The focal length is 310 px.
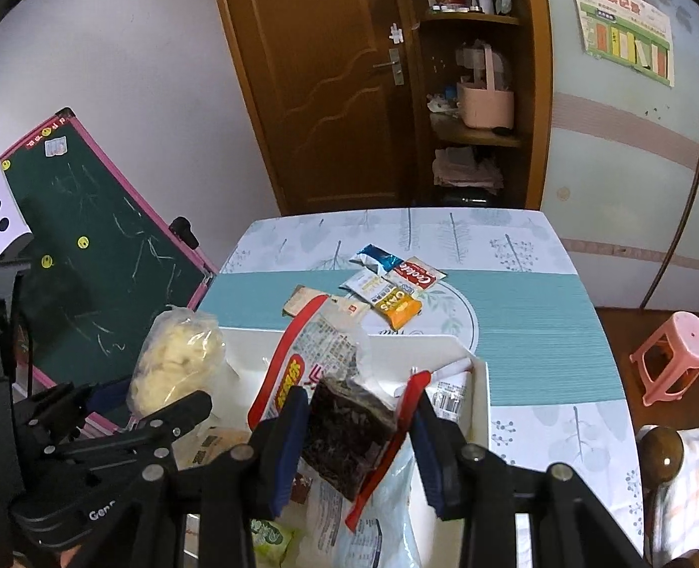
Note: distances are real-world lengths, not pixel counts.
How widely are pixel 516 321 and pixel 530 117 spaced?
0.71 metres

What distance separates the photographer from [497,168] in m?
1.14

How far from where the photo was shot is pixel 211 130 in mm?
1183

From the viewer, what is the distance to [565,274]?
41.6 centimetres

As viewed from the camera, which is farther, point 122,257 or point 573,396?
point 122,257

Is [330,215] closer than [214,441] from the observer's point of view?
No

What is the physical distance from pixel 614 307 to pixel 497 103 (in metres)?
1.07

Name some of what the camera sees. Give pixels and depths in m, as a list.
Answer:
- red-edged packet (335,395): 0.107 m

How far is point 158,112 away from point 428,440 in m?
1.30

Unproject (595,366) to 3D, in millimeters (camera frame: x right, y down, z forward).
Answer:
(318, 97, 291)

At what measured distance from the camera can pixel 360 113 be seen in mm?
1382

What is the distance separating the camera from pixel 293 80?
1.30 metres

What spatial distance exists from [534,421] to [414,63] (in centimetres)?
145.5

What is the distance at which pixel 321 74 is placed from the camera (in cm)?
125.9

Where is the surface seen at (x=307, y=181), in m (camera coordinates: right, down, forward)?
(-0.243, -0.601, 1.722)

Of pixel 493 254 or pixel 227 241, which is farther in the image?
pixel 227 241

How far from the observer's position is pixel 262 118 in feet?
4.83

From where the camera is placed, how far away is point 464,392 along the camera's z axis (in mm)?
265
